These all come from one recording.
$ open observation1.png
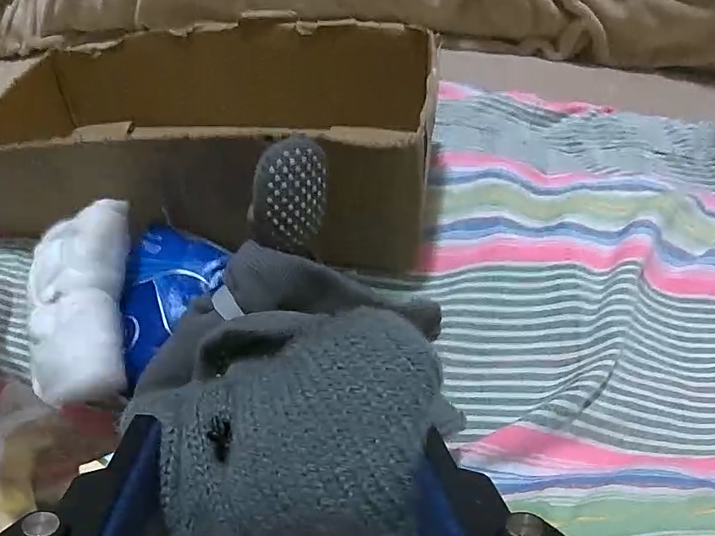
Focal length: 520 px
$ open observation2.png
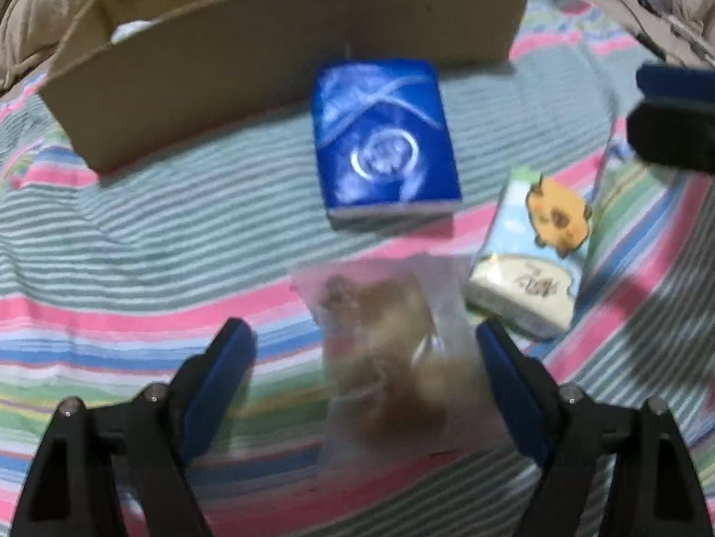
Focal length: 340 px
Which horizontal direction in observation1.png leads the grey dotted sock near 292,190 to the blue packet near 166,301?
left
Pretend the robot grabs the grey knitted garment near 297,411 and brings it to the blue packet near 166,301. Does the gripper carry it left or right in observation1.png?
left
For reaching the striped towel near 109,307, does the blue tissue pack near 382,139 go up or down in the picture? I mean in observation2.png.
down
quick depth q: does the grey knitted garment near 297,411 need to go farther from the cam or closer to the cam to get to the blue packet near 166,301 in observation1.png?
farther
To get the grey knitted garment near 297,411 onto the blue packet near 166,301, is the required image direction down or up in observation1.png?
up
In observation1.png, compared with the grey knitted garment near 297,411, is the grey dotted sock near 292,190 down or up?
up
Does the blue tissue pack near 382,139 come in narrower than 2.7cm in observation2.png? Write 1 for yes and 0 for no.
0
